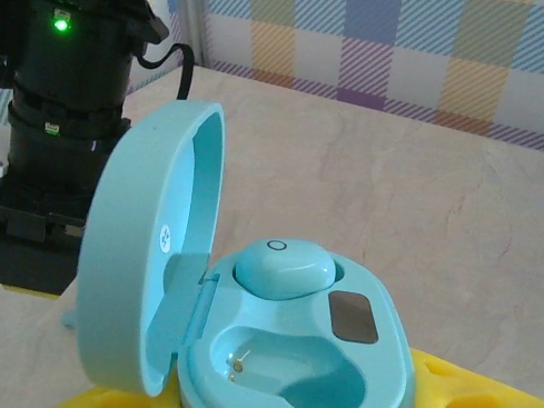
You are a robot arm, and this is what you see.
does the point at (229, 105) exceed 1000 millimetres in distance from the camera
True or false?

false

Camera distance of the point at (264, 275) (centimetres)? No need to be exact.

9

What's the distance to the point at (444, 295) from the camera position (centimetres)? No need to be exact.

39

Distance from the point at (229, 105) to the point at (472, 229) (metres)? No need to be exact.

0.41

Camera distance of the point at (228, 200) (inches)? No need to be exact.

20

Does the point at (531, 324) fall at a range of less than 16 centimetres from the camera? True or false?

false

